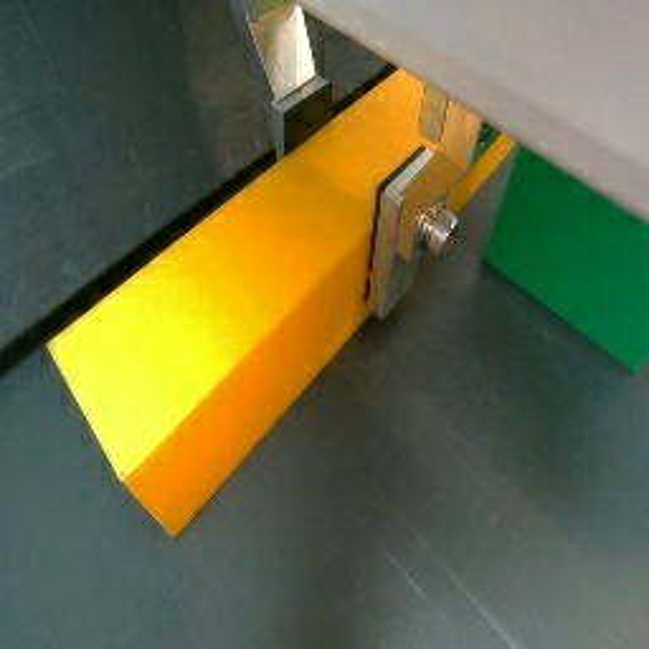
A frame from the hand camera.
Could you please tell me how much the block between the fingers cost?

Sorry, the photo can't show its price.

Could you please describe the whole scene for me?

A long yellow-orange block is positioned between two metal gripper fingers, one of which has a visible bolt. A green object stands to the right, and a dark grey surface lies beneath them. A plain light grey shape covers the upper right corner.

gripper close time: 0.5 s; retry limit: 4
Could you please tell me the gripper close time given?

The gripper close time given is 0.5 s.

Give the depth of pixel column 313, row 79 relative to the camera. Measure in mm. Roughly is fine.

135 millimeters

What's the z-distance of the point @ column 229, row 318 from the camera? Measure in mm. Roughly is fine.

98 millimeters

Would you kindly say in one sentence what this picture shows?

It shows a close view of a gripper's metal fingers on either side of a yellow-orange block, with a green object nearby on a dark surface.

